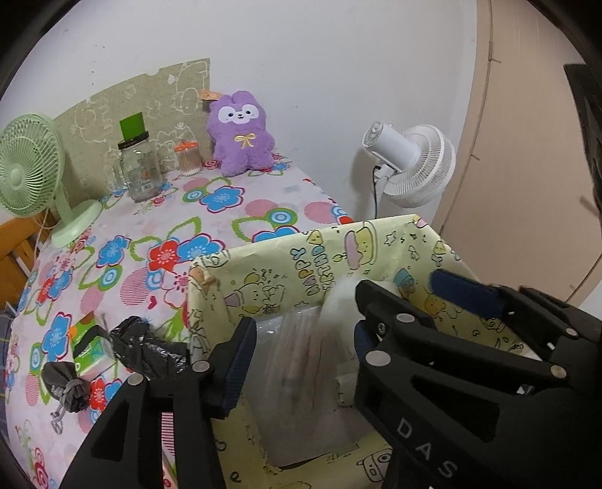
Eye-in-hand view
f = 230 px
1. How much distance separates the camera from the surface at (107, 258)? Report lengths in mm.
The depth is 278 mm.
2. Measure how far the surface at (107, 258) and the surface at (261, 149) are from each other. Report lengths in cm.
Estimated: 37.2 cm.
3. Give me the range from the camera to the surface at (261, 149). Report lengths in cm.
The surface at (261, 149) sits about 44.9 cm away.
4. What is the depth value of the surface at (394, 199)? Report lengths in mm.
Approximately 649 mm.
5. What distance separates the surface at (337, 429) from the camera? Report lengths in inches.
Its depth is about 5.7 in.
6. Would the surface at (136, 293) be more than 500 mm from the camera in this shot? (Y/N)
N.
